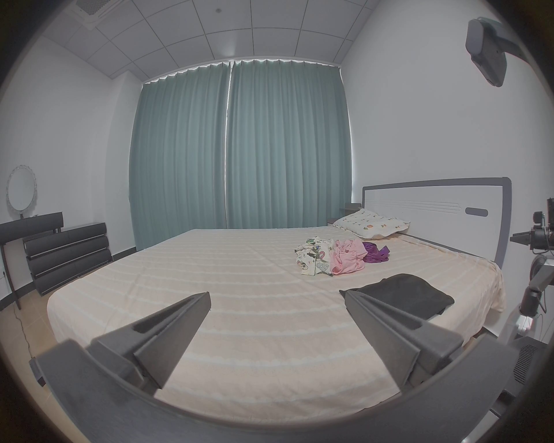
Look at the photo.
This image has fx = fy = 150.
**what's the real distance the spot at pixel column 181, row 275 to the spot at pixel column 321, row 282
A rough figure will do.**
Somewhere around 0.56m.

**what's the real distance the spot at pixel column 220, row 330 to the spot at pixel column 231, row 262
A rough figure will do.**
Somewhere around 0.41m.

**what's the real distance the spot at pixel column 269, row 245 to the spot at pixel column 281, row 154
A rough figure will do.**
Somewhere around 1.30m.

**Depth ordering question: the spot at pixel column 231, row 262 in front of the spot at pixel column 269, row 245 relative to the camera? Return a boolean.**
True

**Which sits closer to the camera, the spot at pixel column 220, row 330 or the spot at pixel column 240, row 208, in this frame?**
the spot at pixel column 220, row 330

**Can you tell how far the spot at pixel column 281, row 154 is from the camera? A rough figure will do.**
Looks like 1.80m.

